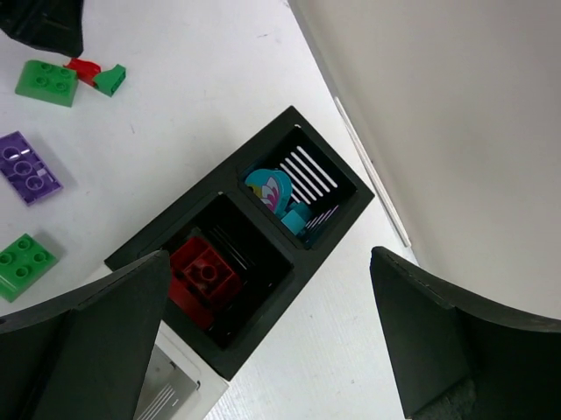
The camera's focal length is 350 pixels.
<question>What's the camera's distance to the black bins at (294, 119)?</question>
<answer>11.3 inches</answer>
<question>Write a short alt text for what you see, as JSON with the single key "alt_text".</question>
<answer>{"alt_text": "Colorful toy bricks on a white surface beside a black two-compartment bin holding red and blue pieces"}</answer>
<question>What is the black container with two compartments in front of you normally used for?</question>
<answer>Sorting and holding small items</answer>
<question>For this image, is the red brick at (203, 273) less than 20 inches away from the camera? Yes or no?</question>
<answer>yes</answer>
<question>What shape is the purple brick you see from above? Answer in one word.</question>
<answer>Rectangular</answer>
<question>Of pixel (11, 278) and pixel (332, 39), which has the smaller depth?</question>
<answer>pixel (11, 278)</answer>
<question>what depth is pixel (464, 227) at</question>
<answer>16.7 inches</answer>
